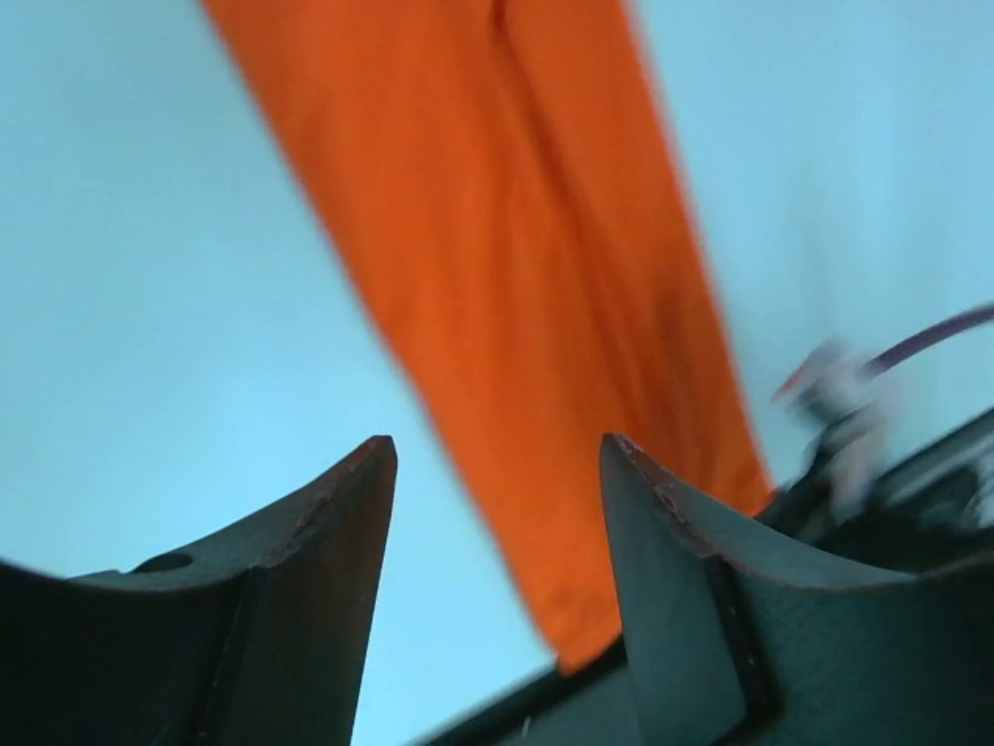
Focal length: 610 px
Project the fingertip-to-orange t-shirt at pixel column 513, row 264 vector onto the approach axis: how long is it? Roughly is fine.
17 centimetres

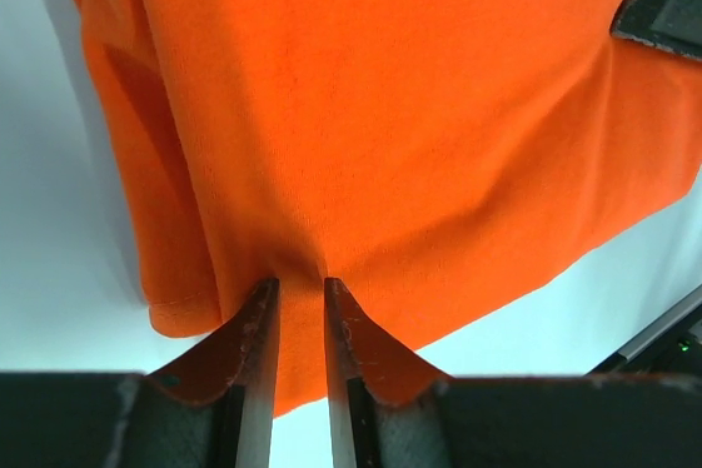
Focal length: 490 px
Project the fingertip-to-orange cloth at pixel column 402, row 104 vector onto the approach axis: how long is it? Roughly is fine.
5 centimetres

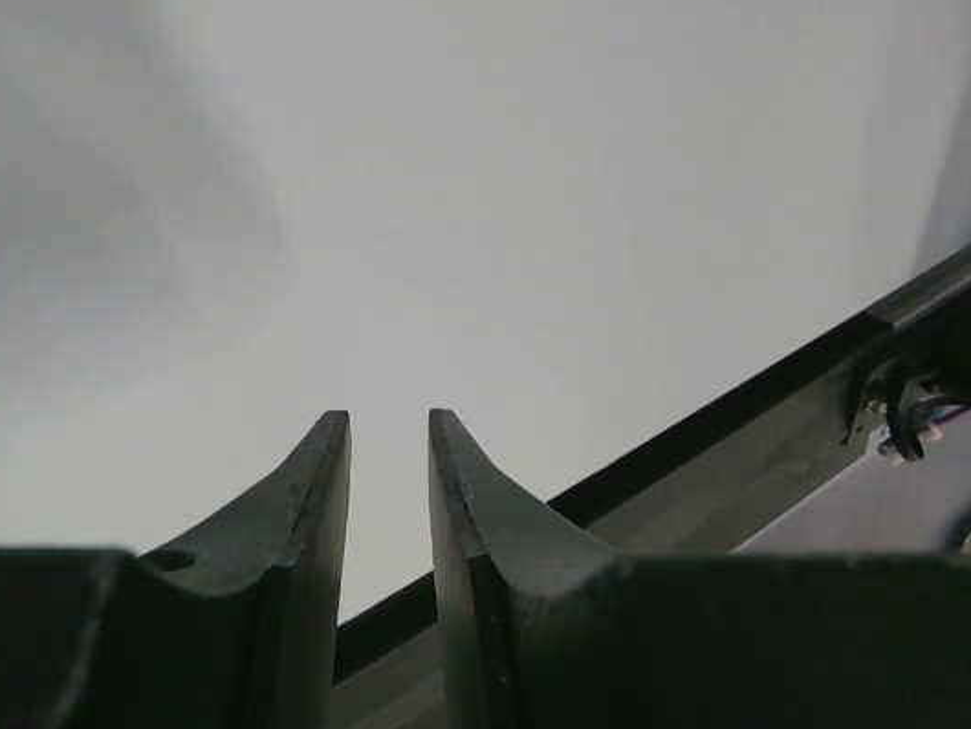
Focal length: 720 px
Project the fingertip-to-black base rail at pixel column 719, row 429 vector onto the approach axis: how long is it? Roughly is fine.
13 centimetres

